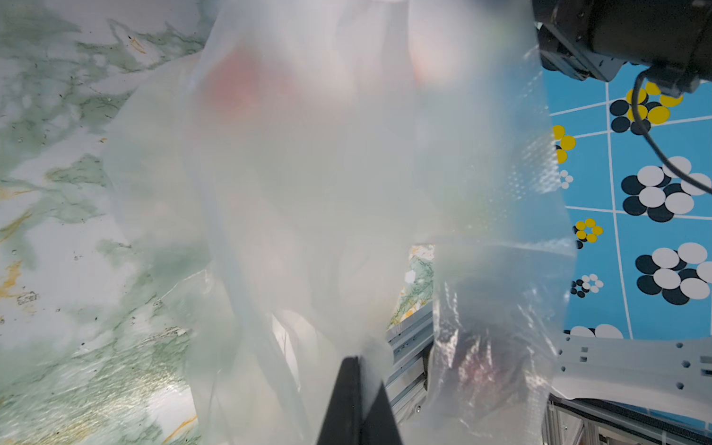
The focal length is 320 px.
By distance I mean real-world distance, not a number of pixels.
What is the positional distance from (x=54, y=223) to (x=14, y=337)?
0.226 ft

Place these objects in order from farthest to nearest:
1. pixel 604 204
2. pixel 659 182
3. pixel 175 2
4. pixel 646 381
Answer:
1. pixel 604 204
2. pixel 659 182
3. pixel 646 381
4. pixel 175 2

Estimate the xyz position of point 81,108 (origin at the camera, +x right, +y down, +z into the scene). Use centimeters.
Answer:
(-19.6, -7.7, 21.8)

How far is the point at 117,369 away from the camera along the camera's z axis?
0.791 ft

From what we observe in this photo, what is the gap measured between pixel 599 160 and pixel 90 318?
790 mm

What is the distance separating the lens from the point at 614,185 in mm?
613

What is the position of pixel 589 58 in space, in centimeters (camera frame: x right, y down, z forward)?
(11.2, -7.4, 14.8)

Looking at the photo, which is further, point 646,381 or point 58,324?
point 646,381

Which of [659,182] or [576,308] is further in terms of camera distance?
[576,308]

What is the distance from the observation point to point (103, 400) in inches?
9.30

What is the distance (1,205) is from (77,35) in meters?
0.118

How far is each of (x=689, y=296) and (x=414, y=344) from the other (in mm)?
512

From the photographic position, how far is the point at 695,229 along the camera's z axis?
0.550 metres

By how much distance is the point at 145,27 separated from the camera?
0.789 feet

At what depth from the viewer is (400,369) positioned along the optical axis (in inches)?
18.16

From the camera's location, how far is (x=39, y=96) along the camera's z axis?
203 millimetres

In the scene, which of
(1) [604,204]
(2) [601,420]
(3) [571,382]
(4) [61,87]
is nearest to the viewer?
(4) [61,87]

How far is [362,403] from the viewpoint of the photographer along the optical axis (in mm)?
78

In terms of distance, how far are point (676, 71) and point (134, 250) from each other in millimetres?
332

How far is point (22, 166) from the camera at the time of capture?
7.89 inches

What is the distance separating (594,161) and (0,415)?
2.749ft

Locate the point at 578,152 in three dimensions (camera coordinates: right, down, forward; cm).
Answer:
(45.0, -13.4, 63.9)

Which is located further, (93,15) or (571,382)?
(571,382)
